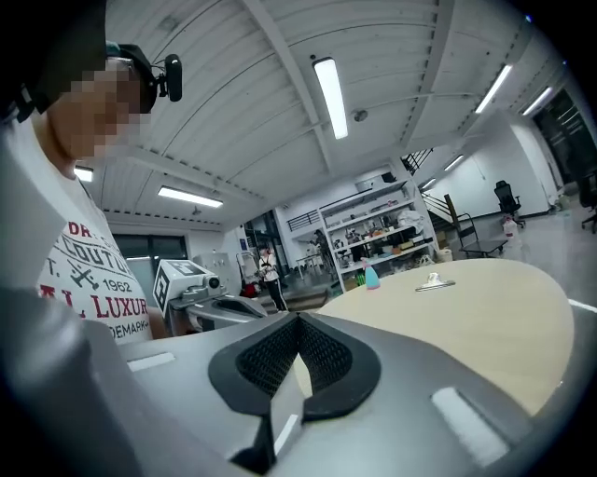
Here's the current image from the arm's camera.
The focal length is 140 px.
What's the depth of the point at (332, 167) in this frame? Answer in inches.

The point at (332, 167) sits about 112.0 in away.

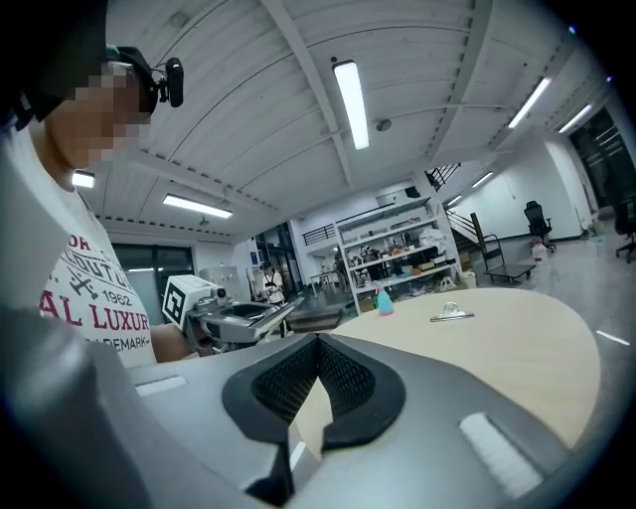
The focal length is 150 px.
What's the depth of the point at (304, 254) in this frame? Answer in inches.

The point at (304, 254) sits about 198.3 in away.

